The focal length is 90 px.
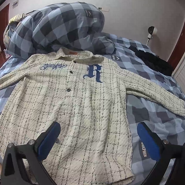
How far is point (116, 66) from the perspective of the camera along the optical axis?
1.504 ft

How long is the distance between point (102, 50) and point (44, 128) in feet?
1.789

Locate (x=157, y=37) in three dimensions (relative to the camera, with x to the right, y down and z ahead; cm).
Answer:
(164.5, -149.2, 156.6)

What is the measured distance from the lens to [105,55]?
56.3 cm

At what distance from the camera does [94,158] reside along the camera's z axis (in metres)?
0.183

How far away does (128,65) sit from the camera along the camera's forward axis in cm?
52.9

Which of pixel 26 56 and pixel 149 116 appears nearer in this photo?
pixel 149 116

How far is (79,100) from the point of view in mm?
296

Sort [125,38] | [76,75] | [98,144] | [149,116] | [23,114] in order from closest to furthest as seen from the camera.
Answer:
1. [98,144]
2. [23,114]
3. [149,116]
4. [76,75]
5. [125,38]

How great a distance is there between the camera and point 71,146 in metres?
0.200

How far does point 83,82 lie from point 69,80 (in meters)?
0.057

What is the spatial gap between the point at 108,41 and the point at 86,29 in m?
0.198

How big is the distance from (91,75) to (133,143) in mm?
321

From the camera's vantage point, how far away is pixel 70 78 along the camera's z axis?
35.1 centimetres

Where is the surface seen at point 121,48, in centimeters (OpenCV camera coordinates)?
(24.8, -39.5, 70.1)

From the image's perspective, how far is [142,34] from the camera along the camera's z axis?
1.576 m

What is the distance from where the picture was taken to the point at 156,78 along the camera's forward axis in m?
0.478

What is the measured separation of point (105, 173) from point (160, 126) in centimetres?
26.2

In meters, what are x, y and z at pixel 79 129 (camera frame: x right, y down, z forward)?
(-0.037, 0.101, 0.231)

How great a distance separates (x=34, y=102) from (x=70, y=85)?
0.151 metres

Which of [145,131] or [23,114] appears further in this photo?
[23,114]

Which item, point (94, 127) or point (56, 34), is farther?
point (56, 34)

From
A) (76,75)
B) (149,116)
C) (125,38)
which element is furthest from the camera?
(125,38)
